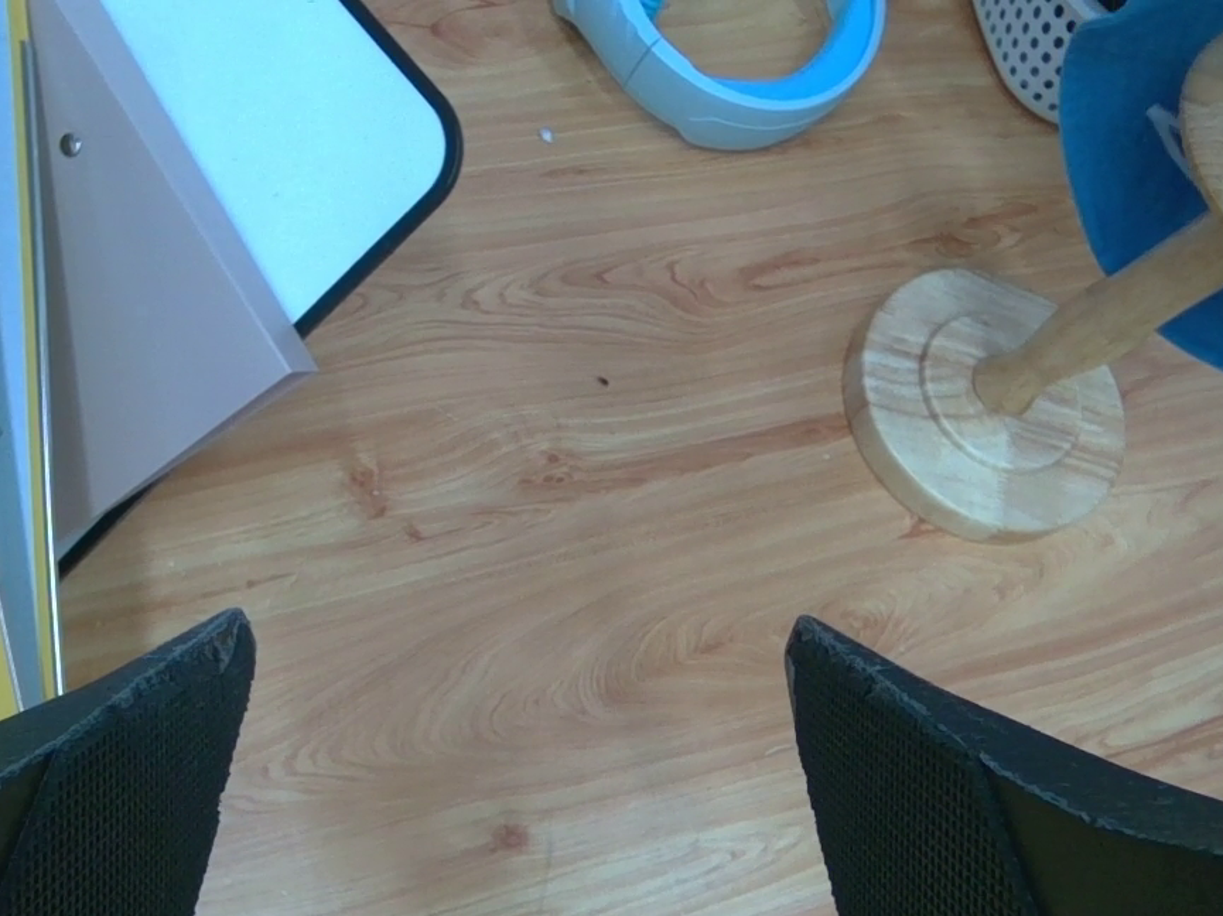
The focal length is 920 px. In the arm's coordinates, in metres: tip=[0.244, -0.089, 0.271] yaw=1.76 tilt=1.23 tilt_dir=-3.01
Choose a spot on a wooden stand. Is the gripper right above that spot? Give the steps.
Wooden stand: at (986, 403)
Where the gripper would land: (427, 768)
Gap right in the picture ~ 0.279 m
Gap up in the picture ~ 0.186 m
Picture right, in the arm's axes = (cos(yaw), sin(yaw)) = (cos(1.76), sin(1.76)) = (-0.188, 0.982)
Picture up, in the arm's axes = (-sin(yaw), cos(yaw)) = (-0.982, -0.188)
Move = gap right * picture right + gap up * picture up = 0.279 * (-0.188, 0.982) + 0.186 * (-0.982, -0.188) = (-0.235, 0.239) m
Target = tip + move = (0.244, -0.089) + (-0.235, 0.239) = (0.009, 0.150) m
Length of the move = sqrt((-0.235)**2 + 0.239**2) = 0.335 m
Lined up (within 0.02 m)? 0.335 >= 0.02, so no
